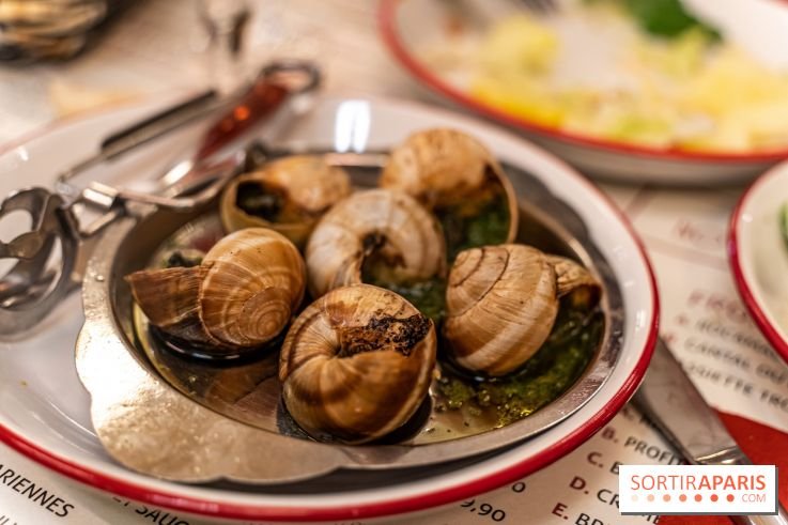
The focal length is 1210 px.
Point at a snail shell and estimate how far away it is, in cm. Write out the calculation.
Position in the image: (227, 292)
Opposite edges: (143, 311), (304, 273)
Size in pixels = sqrt((304 - 143)^2 + (311 - 273)^2) = 165 px
Physical size ≈ 4.3 cm
Distance from the camera = focal length * physical size / size in pixels = 1210 * 4.3 / 165 = 31.5 cm
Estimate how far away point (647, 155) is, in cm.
43.2
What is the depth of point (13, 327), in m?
0.334
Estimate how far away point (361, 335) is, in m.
0.296
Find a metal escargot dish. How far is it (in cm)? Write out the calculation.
Position in the image: (346, 318)
Opposite edges: (77, 356), (612, 279)
Size in pixels = sqrt((612 - 77)^2 + (356 - 279)^2) = 541 px
Physical size ≈ 14.3 cm
Distance from the camera = focal length * physical size / size in pixels = 1210 * 14.3 / 541 = 32.0 cm
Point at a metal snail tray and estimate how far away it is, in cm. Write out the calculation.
Position in the image: (247, 392)
Opposite edges: (85, 384), (619, 341)
Size in pixels = sqrt((619 - 85)^2 + (384 - 341)^2) = 536 px
Physical size ≈ 13.6 cm
Distance from the camera = focal length * physical size / size in pixels = 1210 * 13.6 / 536 = 30.7 cm
